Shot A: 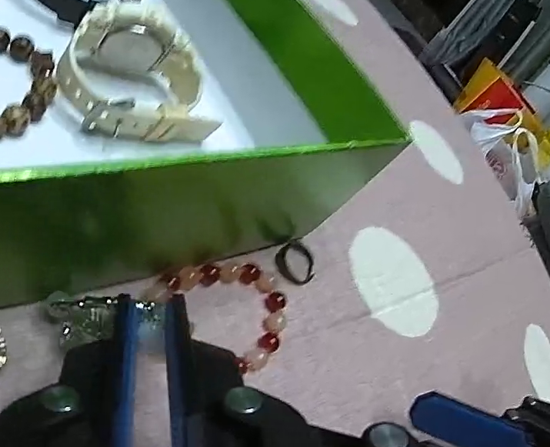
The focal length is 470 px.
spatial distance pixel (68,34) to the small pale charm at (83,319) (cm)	15.4
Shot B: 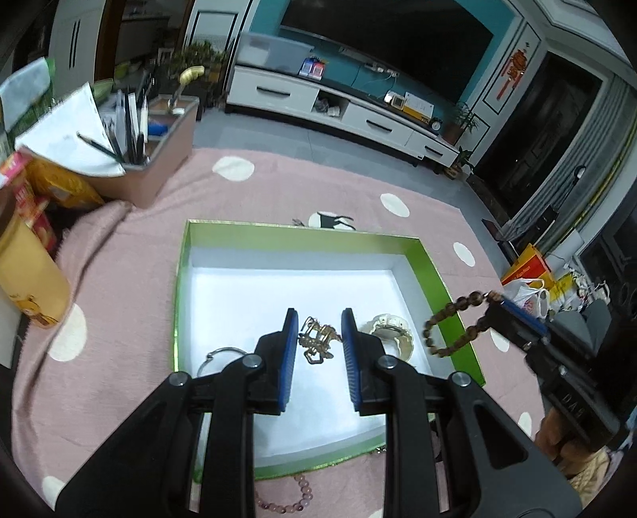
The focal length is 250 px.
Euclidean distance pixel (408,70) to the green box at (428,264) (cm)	202.4
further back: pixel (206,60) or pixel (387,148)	pixel (387,148)
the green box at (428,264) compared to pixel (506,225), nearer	green box at (428,264)
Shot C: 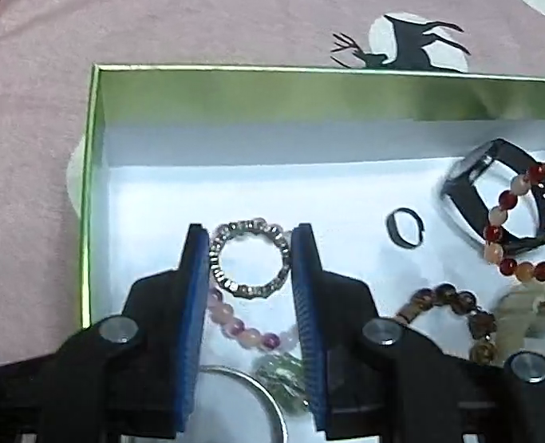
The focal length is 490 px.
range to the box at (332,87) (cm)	18.0
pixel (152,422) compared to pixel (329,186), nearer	pixel (152,422)
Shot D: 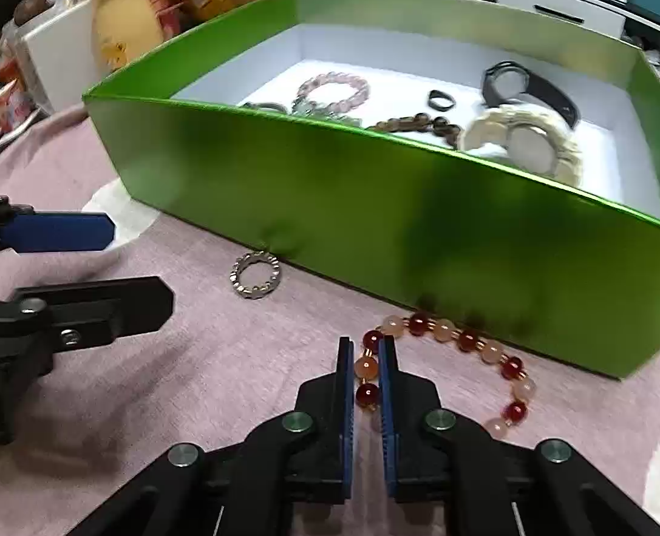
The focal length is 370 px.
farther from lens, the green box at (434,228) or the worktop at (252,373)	worktop
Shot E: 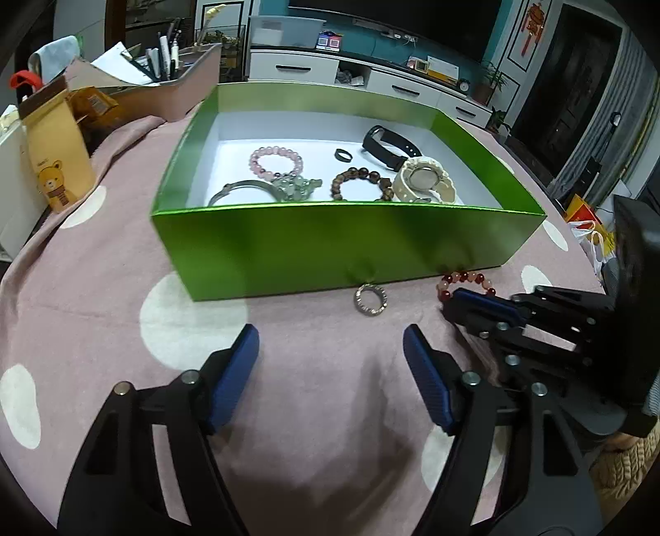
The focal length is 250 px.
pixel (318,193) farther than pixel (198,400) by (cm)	15.3
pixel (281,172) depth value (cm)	22.8
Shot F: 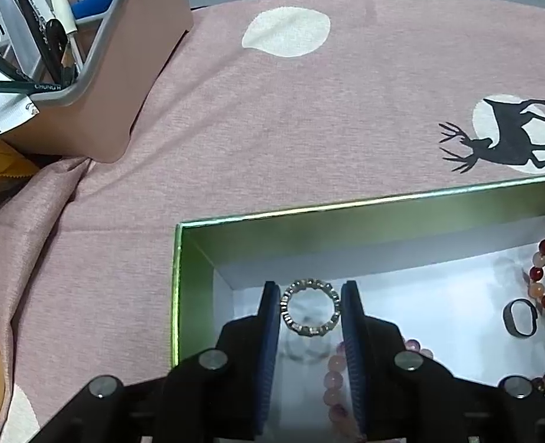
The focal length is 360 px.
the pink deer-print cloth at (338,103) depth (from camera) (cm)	22.1
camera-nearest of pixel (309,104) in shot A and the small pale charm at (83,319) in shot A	small pale charm at (83,319) in shot A
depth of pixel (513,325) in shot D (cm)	11.5
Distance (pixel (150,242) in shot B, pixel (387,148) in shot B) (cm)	201.2
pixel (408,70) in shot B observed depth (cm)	149.8
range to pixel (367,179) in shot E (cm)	24.7
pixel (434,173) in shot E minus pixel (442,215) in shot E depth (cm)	10.5
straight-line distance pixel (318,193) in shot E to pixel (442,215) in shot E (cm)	12.3
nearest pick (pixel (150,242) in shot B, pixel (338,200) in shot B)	pixel (150,242) in shot B
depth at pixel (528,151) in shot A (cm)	105.6
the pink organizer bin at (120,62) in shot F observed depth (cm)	20.0
